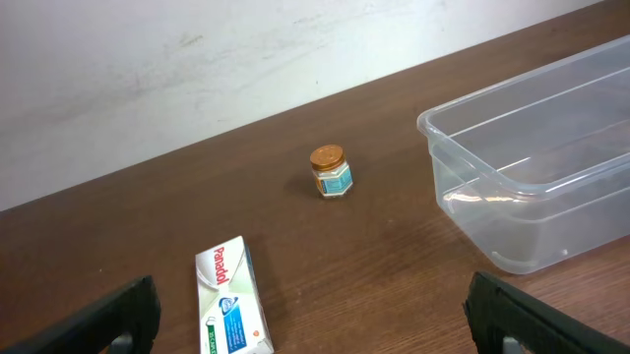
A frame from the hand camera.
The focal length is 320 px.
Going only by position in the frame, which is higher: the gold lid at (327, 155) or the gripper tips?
The gold lid at (327, 155) is higher in the frame.
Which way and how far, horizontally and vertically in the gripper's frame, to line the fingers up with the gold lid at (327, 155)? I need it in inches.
It's 0.5 in right and 2.7 in down in the gripper's frame.
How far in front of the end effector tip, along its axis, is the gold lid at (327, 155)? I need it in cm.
27.3 cm along the approach axis.
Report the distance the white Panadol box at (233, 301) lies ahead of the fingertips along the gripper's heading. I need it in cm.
Looks like 12.2 cm.
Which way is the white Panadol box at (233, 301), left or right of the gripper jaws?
It's left for the white Panadol box at (233, 301).
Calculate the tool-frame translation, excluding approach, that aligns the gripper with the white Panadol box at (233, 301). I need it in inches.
Move 2.7 in left and 5.4 in down.
